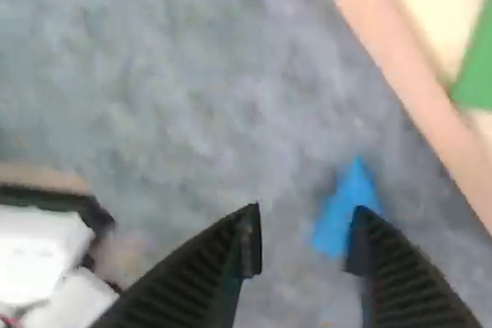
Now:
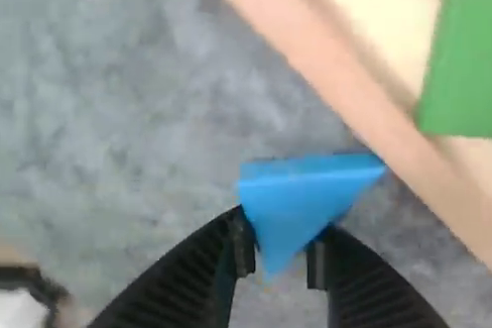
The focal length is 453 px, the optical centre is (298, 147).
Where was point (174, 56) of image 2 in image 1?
[264, 21]
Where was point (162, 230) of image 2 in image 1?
[219, 171]
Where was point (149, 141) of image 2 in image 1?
[225, 92]
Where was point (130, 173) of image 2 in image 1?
[202, 118]
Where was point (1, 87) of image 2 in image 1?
[106, 29]
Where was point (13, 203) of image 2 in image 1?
[90, 133]
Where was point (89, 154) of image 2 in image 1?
[169, 97]
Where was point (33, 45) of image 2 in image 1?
out of view
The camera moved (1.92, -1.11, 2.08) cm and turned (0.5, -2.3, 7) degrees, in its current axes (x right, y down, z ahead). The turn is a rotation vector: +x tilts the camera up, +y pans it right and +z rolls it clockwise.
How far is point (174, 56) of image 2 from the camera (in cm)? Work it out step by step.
In image 1: (264, 21)
Lens distortion: small
With the camera's turn undone = (264, 21) rotated by (-0.5, 2.3, -7) degrees = (267, 30)
Disparity in x = 267 - 174 = 93 px
Pixels from centre = 267 - 298 = -31 px
Depth = (focal length × move right - pixels from centre × move ahead) / disparity = (453 × 1.92 - (-31) × 2.08) / 93 = (869.76 - (-64.48)) / 93 = 934.24 / 93 = 10.0 cm
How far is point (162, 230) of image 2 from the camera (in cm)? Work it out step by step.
In image 1: (219, 171)
Lens distortion: small
With the camera's turn undone = (219, 171) rotated by (-0.5, 2.3, -7) degrees = (241, 183)
Disparity in x = 241 - 162 = 79 px
Pixels from centre = 241 - 298 = -57 px
Depth = (focal length × move right - pixels from centre × move ahead) / disparity = (453 × 1.92 - (-57) × 2.08) / 79 = (869.76 - (-118.56)) / 79 = 988.32 / 79 = 12.5 cm
